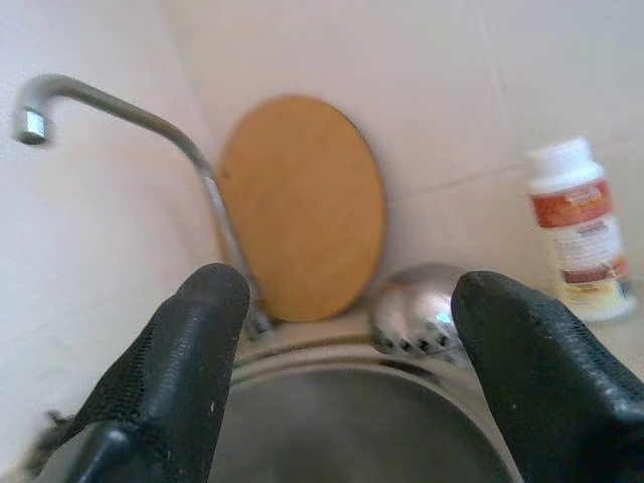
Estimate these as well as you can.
<question>is the orange label at (578, 205) over 4 cm wide</question>
<answer>No.</answer>
<question>Which one is more distant from the lens: the thin black utensil handle at (186, 369) or the bottle?</question>
<answer>The bottle is farther.</answer>
<question>What is the true length of the bottle, not its size in pixels?</question>
<answer>I'd say 13.3 cm.</answer>
